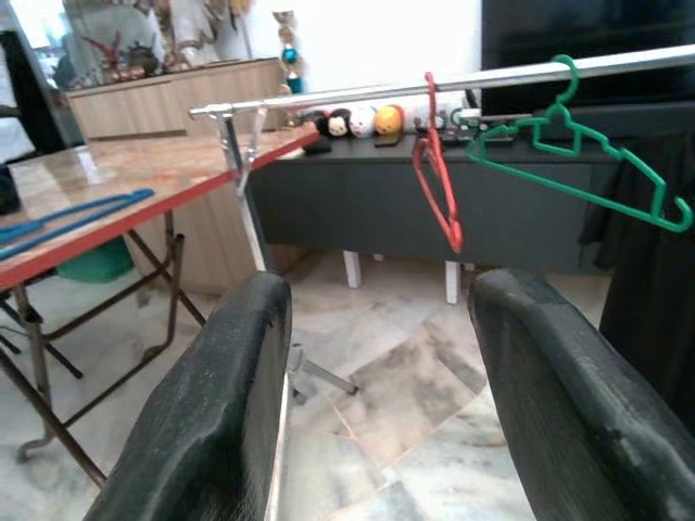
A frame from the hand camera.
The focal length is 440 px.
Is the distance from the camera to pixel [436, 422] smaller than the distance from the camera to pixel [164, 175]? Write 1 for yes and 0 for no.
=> 0
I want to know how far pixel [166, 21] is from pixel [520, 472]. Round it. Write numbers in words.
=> Eighty-one inches.
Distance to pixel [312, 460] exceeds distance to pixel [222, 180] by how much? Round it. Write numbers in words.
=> Nine inches.
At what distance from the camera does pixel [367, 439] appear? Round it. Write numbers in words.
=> Forty-two inches.
